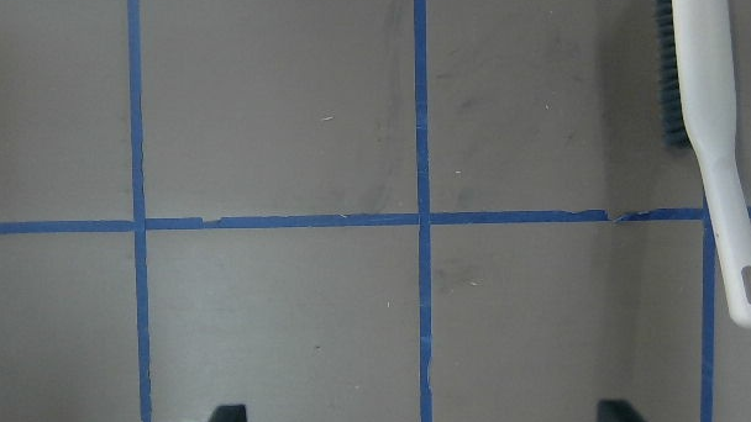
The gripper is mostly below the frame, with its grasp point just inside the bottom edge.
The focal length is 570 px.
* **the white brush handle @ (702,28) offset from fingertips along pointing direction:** 27.5cm
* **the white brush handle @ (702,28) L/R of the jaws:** right
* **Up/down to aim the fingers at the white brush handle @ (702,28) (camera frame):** up
